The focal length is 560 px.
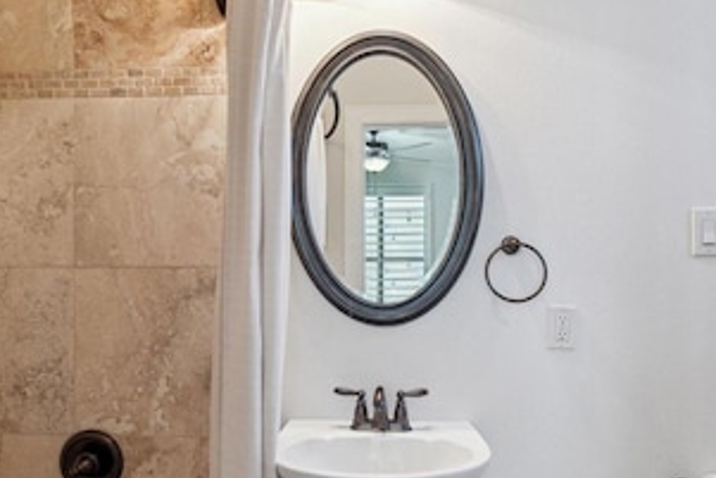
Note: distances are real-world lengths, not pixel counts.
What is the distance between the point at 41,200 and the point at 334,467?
3.43 ft

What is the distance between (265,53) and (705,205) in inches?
45.9

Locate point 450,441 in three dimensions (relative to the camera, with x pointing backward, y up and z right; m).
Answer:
(-1.34, -0.50, 0.23)

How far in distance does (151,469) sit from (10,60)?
1152mm

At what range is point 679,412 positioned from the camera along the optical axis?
1.42 m

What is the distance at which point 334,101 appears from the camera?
62.3 inches

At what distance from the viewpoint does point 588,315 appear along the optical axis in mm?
1467

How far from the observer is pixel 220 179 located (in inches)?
59.7

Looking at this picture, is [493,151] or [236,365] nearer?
[236,365]

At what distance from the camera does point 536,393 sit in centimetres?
146

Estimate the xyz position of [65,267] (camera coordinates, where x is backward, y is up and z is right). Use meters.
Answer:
(-1.51, -0.08, -0.78)

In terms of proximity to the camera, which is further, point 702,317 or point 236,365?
point 702,317

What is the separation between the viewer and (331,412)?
4.90 ft

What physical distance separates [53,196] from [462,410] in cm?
123

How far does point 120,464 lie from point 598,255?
138cm

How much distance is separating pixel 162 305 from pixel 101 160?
419 mm

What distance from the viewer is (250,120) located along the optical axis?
122 cm

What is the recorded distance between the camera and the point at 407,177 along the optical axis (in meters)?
1.55

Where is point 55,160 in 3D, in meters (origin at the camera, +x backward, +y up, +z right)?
(-1.54, 0.20, -0.80)

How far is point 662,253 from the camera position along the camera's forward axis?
57.7 inches
